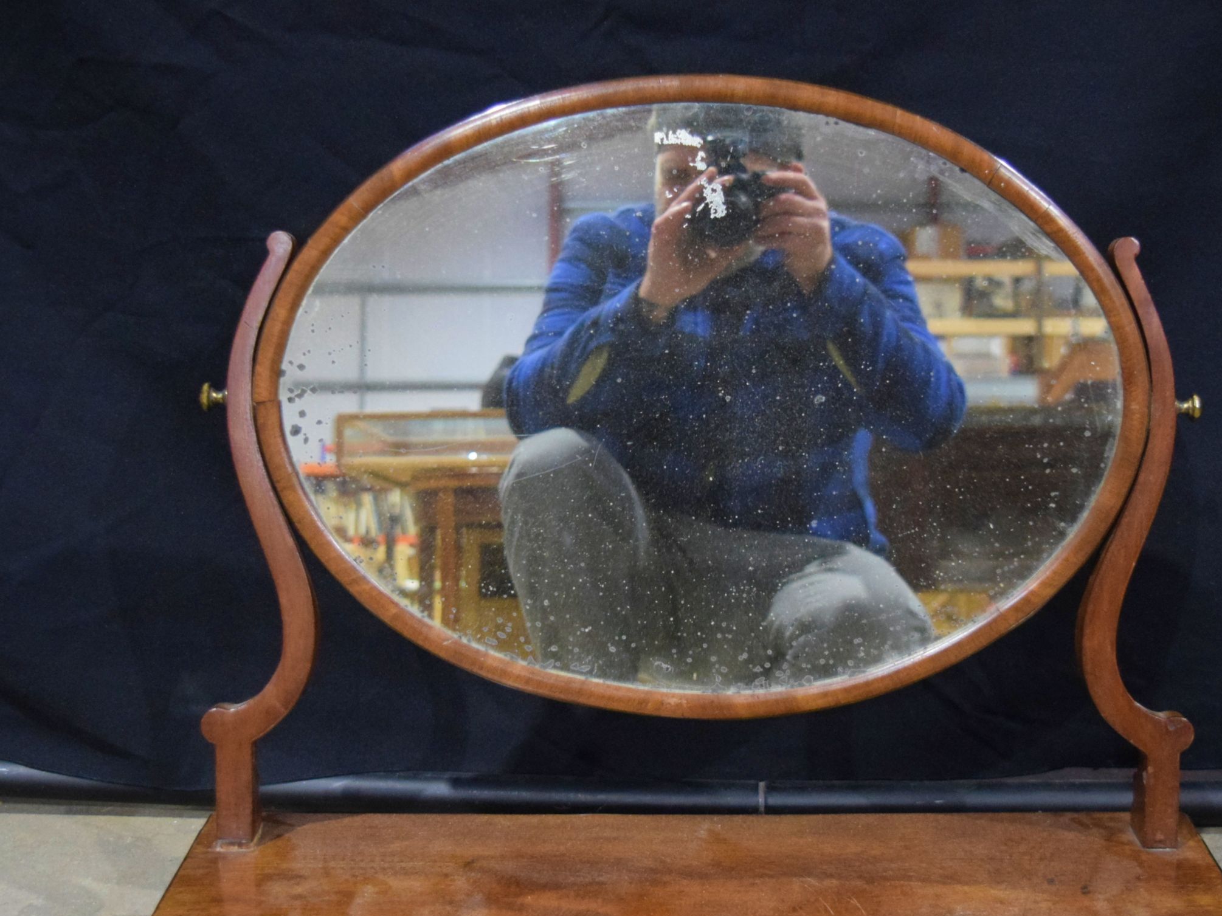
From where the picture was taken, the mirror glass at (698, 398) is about 1.065m away.
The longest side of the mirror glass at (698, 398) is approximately 0.430m.
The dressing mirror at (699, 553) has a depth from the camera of 1.078m.
